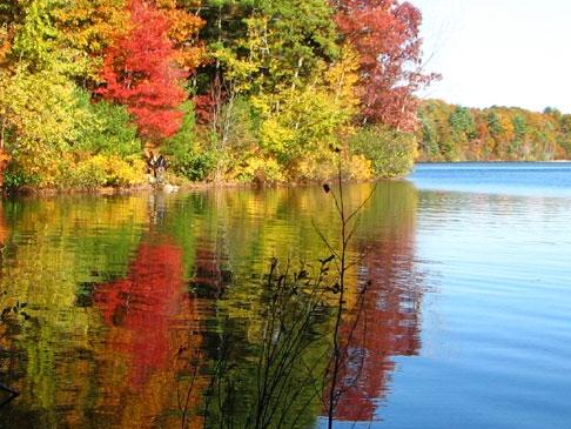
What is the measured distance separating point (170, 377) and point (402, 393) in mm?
2006

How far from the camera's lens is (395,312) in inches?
503

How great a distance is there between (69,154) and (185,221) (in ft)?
28.5

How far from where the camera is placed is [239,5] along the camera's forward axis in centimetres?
4432

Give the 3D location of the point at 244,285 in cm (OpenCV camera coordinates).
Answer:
(-58, 100, 1400)

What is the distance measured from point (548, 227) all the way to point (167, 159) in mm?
17391

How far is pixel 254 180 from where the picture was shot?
45971 mm

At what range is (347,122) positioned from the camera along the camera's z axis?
173 ft

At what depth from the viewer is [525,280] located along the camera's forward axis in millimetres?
16274

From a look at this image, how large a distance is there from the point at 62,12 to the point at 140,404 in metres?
25.1

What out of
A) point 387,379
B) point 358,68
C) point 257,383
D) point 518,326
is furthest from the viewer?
point 358,68

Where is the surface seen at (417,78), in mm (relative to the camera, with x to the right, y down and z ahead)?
(8072, -8380, 61052)

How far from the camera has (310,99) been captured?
46.1 metres

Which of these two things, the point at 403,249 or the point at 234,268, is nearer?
the point at 234,268

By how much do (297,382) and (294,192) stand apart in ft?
109

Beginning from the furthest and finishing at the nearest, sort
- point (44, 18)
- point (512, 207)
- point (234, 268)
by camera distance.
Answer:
point (512, 207) → point (44, 18) → point (234, 268)

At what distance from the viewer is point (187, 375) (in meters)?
8.54

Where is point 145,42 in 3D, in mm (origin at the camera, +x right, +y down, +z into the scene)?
(-5116, -6262, 35506)

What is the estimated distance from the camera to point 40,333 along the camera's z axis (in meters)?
9.82

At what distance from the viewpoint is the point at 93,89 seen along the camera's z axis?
115 ft

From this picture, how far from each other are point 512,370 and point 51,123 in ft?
68.4

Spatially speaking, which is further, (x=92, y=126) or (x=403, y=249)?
(x=92, y=126)
